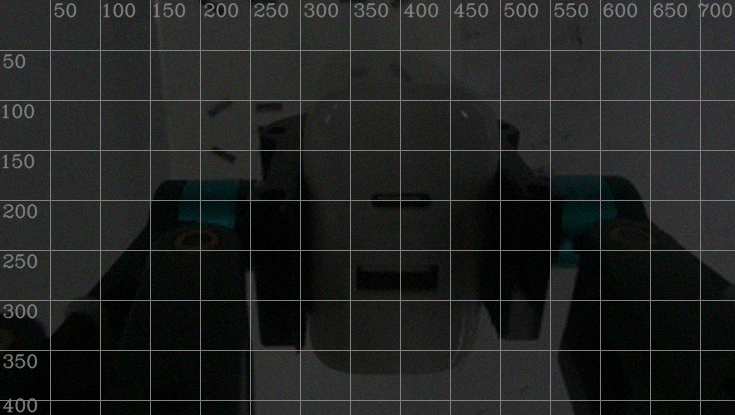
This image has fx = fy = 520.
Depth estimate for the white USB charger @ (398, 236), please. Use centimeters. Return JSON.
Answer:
{"value_cm": 9.0}
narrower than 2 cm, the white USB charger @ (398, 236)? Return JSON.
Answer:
{"value": false}
